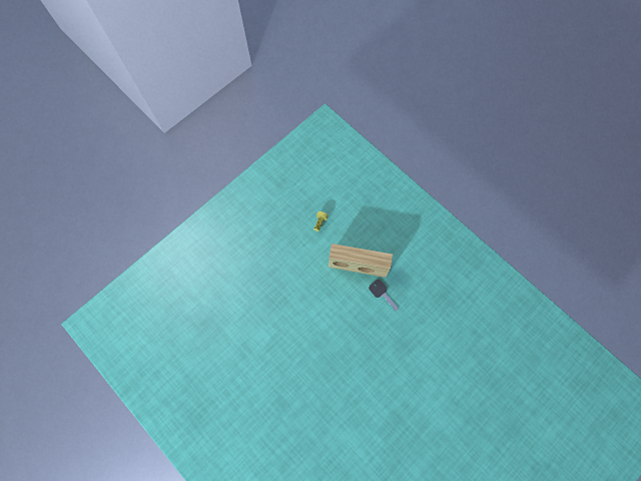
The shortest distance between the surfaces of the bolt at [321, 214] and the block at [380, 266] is 0.041 meters.
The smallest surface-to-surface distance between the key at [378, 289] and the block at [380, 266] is 0.006 meters.
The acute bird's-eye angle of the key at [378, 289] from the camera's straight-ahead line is 39°.
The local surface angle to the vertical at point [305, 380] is 90°.
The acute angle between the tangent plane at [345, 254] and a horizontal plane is 1°.
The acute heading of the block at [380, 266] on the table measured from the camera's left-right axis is 11°.
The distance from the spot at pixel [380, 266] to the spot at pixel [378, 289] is 0.056 meters.
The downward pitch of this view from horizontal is 71°.
